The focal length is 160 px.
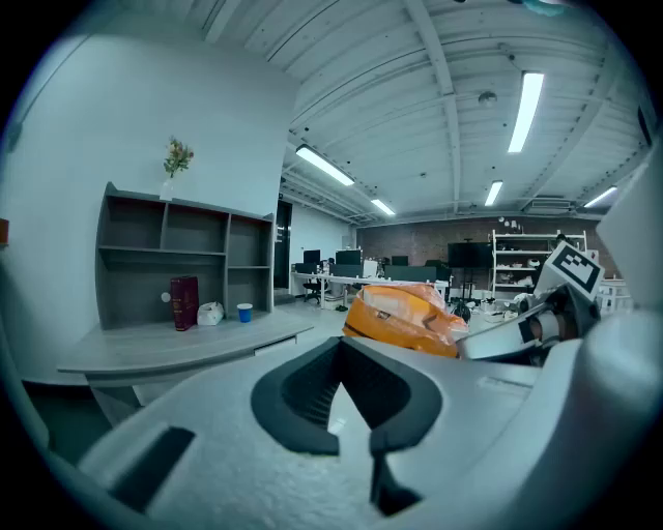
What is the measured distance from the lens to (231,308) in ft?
2.690

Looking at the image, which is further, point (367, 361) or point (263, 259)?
point (263, 259)

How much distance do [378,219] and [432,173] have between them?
9.044ft

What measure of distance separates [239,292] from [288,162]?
8.565 ft

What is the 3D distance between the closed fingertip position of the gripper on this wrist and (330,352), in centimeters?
2.0

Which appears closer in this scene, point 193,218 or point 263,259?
point 193,218

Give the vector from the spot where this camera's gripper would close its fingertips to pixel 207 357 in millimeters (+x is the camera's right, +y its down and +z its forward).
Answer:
(-411, 247, 260)

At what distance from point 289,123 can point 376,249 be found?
4.809m

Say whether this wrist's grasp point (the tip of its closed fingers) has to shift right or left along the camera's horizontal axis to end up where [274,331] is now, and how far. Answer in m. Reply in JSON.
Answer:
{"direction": "left", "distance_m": 0.278}

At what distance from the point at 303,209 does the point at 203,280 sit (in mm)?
4235

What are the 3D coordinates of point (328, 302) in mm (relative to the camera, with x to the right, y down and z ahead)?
(-134, 901, 3490)

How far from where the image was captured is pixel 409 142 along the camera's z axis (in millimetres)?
1929

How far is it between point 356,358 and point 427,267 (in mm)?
2481

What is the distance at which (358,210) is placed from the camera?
4.802 metres

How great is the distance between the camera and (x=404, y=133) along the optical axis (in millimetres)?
1761

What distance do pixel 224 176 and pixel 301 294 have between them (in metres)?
4.058

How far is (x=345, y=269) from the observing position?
3.062 meters

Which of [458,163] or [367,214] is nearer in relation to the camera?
[458,163]

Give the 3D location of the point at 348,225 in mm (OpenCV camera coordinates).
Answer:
(508, -1414, 5645)

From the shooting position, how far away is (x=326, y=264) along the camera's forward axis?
3.675 metres

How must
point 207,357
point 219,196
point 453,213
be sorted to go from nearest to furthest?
1. point 207,357
2. point 219,196
3. point 453,213

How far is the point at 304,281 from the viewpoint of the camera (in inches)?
180.67

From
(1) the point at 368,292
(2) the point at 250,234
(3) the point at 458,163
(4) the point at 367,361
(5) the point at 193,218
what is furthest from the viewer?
(3) the point at 458,163

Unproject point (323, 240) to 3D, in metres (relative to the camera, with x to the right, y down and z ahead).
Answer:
(-0.363, -0.748, 5.080)

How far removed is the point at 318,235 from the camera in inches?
196.88

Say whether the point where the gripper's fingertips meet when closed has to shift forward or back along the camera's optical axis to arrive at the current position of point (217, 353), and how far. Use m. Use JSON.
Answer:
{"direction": "forward", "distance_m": 0.294}

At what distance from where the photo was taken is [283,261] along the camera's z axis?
4233mm
